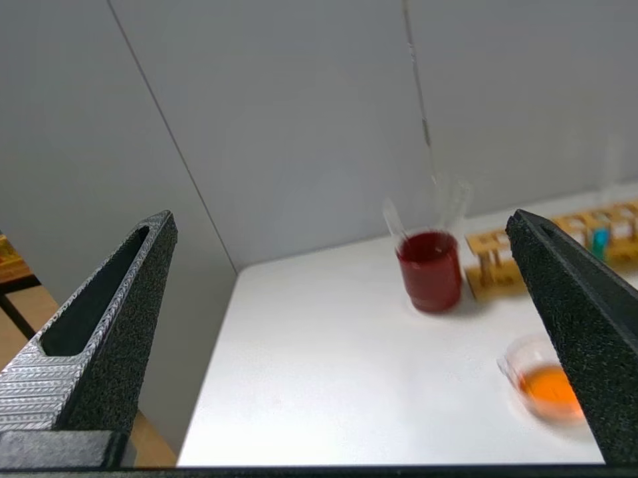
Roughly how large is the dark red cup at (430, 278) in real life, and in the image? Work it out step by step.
True span ≈ 11.0 cm
Opposite edges: (424, 232), (435, 312)
Apparent span = √((435 - 424)² + (312 - 232)²) = 81 px
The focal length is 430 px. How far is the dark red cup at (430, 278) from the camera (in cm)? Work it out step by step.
Distance from the camera = focal length × true span / apparent span = 430 × 11.0 / 81 = 58.4 cm
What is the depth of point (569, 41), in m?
0.595
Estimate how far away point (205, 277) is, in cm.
88.0
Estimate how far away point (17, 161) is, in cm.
76.9
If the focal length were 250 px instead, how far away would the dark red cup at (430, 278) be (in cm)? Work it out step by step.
Distance from the camera = focal length × true span / apparent span = 250 × 11.0 / 81 = 34.0 cm
